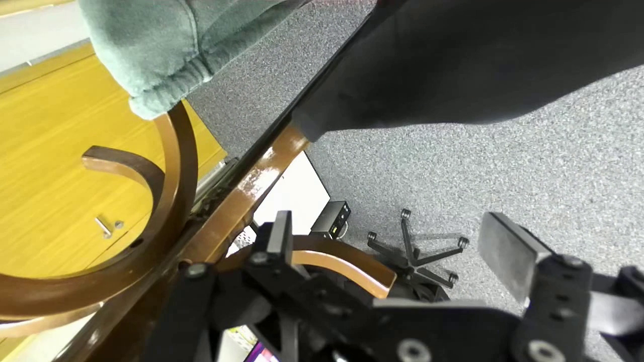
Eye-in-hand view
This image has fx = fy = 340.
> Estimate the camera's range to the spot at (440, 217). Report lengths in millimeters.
2125 millimeters, roughly.
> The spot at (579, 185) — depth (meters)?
Roughly 1.621 meters from the viewpoint.
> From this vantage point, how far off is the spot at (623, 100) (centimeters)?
133.9 centimeters or so.
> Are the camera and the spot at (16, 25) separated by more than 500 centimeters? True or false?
false
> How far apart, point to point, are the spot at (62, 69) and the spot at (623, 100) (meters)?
Around 2.758 meters, point to point.
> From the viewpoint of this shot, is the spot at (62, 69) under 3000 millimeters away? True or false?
true
